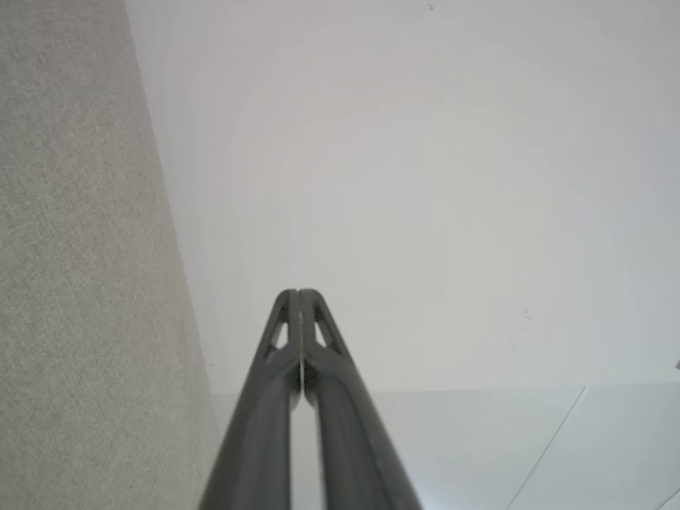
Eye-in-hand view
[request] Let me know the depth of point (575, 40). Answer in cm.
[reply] Depth: 44.0 cm.
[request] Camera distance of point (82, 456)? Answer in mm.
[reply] Maybe 217 mm.
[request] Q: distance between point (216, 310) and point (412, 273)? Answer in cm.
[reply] approx 37.8 cm
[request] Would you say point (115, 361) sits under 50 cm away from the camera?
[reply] Yes.
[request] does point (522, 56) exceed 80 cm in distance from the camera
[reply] No.
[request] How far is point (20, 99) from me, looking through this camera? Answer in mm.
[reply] Estimated at 165 mm.
